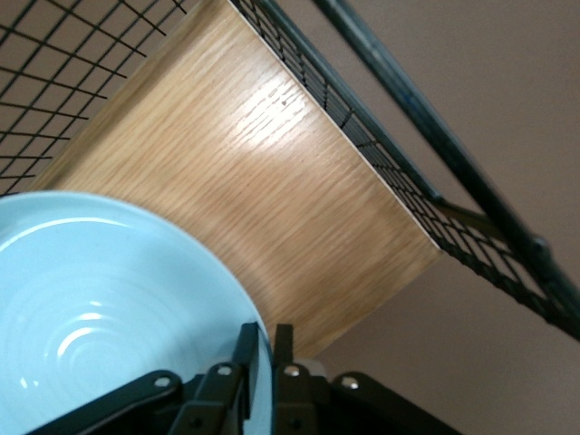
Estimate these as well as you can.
camera to the surface at (106, 202) distance pls
Measure in millimeters. Answer in a sentence.
The picture puts the surface at (106, 202) at a depth of 149 millimetres.
Could you estimate how far the plate at (91, 309) is from the camera? Measure in millimeters. Answer in a sentence.
Along the camera's viewing axis, the plate at (91, 309) is 161 millimetres out.
Say the depth of the surface at (243, 380). Measure in millimeters. Answer in a sentence.
The picture puts the surface at (243, 380) at a depth of 121 millimetres.
What's the depth to the surface at (482, 94)? Measure in millimeters. Answer in a sentence.
The estimated depth of the surface at (482, 94) from the camera is 293 millimetres.
Along the viewing direction, how far away is the surface at (274, 68)? Measure in millimeters. Answer in a sentence.
Measured from the camera, the surface at (274, 68) is 148 millimetres away.
what depth is the surface at (153, 142) at
Measure in millimeters. Answer in a sentence.
The surface at (153, 142) lies at roughly 157 millimetres from the camera.
Please report the distance between the lens and the surface at (35, 217). Measure in millimeters. Answer in a sentence.
The distance from the camera to the surface at (35, 217) is 153 millimetres.
Is the surface at (261, 269) less than 67 millimetres from the camera? Reply YES or NO.
NO
